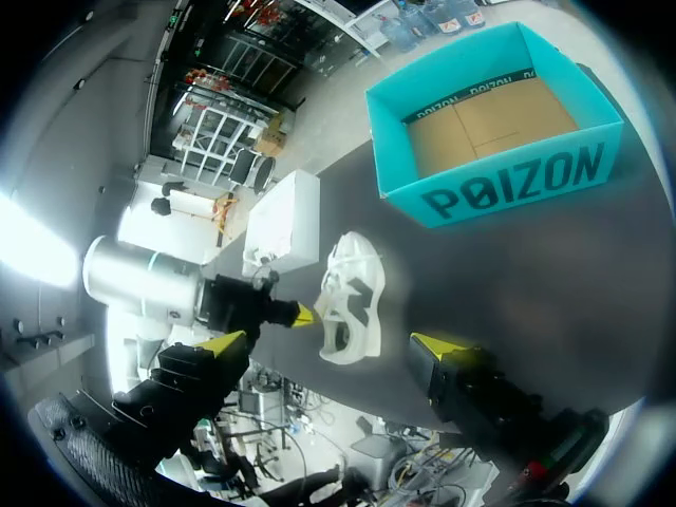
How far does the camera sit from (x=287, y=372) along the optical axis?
0.680 meters

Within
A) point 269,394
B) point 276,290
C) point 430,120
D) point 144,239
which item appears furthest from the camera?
point 144,239

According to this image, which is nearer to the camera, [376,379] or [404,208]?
[404,208]

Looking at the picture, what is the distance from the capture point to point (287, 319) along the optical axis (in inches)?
14.18

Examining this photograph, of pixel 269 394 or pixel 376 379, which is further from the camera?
pixel 269 394

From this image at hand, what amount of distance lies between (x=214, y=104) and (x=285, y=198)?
2.842m

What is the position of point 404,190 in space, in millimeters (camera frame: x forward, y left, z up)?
(282, -98, 89)

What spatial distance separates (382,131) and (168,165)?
5.586 m

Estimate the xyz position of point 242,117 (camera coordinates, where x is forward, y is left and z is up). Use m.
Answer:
(2.682, 1.330, 2.071)

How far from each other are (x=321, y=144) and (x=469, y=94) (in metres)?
2.213

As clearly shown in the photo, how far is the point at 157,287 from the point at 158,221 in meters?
4.974

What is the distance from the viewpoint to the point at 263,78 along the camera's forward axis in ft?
12.190

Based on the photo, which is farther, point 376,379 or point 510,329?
point 376,379

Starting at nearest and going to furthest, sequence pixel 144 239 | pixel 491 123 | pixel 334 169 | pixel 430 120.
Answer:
pixel 491 123, pixel 430 120, pixel 334 169, pixel 144 239

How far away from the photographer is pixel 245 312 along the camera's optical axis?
0.986 feet

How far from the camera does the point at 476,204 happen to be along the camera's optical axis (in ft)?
0.938

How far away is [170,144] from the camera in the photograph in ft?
12.326

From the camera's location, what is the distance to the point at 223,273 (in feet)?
4.889

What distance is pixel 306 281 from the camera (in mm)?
678

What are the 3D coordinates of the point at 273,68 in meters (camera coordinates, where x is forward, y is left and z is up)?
(3.512, 1.294, 4.175)

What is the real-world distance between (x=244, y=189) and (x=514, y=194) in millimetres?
4596

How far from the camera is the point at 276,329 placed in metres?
0.776

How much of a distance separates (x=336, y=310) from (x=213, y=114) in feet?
14.786
